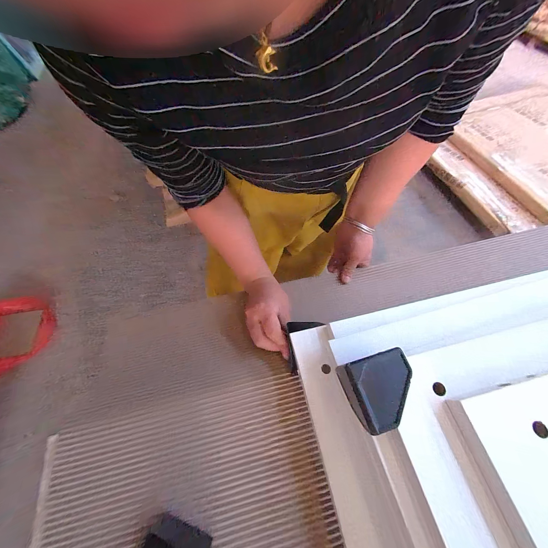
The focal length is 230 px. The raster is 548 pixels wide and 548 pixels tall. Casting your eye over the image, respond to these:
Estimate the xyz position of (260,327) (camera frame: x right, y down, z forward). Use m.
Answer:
(-0.019, 0.077, 0.332)

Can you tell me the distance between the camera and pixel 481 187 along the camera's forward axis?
132.0 centimetres

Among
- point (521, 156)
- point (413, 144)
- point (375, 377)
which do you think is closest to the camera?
point (375, 377)

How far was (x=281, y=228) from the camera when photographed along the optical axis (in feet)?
1.817

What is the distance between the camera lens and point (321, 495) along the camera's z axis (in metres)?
0.252

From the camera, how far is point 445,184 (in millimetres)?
1427

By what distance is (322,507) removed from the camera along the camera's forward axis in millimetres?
248

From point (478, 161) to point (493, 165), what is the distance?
7.8 cm

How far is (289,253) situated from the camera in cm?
72.5

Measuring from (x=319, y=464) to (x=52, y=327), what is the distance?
4.427ft

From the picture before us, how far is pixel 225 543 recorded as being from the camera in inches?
9.32

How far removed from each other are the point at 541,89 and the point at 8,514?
3.490 meters

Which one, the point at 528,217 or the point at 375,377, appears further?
the point at 528,217

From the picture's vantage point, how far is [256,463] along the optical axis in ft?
0.932

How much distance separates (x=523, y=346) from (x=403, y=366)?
0.137 meters

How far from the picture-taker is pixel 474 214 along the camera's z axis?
1292 mm

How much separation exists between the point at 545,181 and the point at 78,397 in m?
2.655

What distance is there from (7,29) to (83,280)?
1209mm

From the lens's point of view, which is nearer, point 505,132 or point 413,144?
point 413,144

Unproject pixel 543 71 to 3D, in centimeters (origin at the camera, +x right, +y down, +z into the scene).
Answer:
(186.7, -140.5, 159.7)

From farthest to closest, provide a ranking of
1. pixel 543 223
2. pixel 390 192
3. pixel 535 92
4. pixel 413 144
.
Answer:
pixel 535 92, pixel 543 223, pixel 390 192, pixel 413 144

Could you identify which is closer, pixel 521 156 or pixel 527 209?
pixel 527 209

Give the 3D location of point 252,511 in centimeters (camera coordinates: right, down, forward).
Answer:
(-2.4, 26.4, 25.6)
